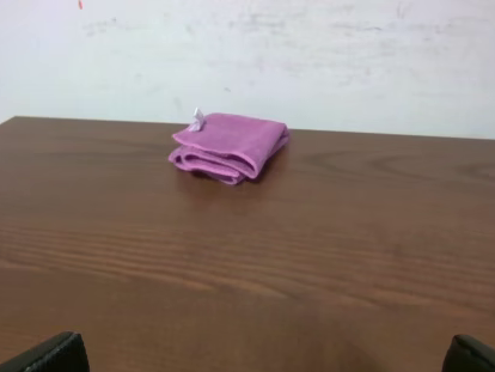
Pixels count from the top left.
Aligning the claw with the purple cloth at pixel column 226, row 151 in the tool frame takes 4.2 cm to the left and 5.9 cm down.
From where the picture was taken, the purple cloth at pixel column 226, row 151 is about 45.2 cm away.
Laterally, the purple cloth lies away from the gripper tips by 4.2 cm to the left.
